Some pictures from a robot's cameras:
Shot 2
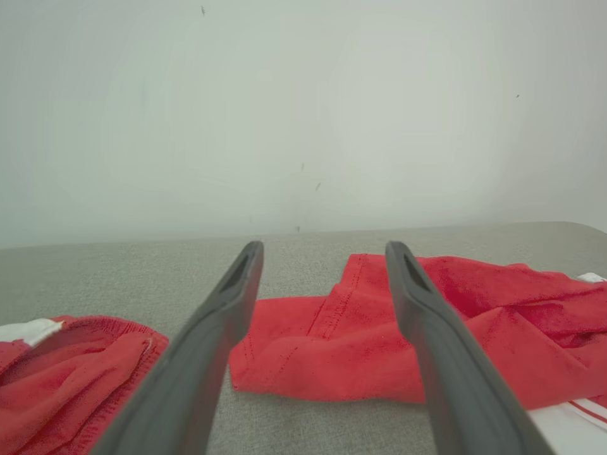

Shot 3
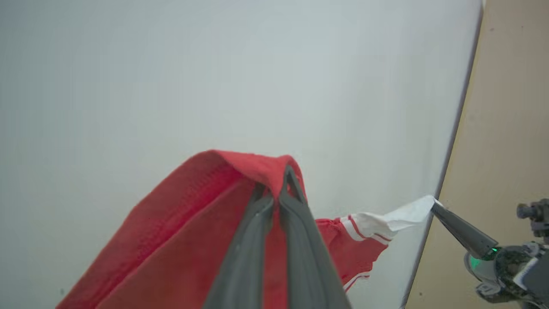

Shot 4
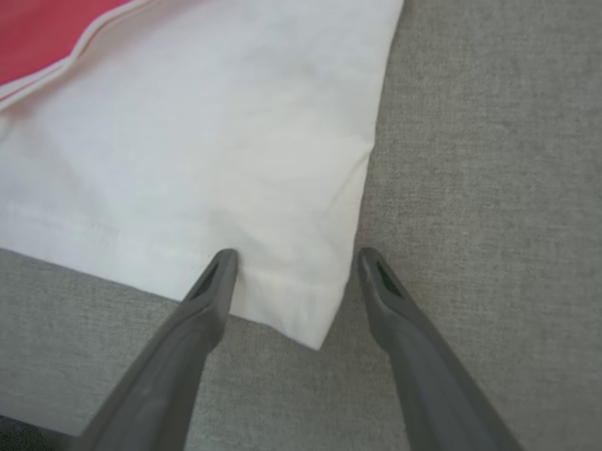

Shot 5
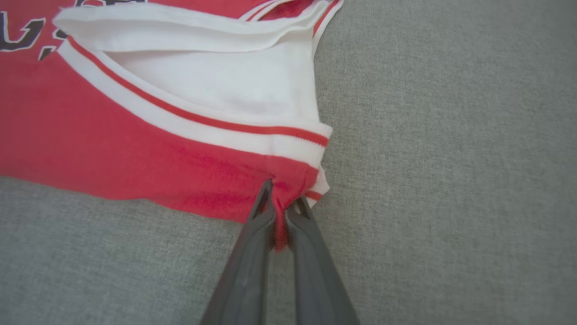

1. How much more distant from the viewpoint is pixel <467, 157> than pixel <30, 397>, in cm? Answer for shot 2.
42.5 cm
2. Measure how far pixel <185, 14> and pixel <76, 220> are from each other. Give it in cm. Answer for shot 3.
34.2 cm
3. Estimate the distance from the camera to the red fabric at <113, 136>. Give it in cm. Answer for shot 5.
10.9 cm
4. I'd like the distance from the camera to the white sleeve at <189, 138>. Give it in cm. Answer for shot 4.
10.4 cm
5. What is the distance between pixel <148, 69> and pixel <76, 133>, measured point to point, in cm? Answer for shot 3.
13.4 cm
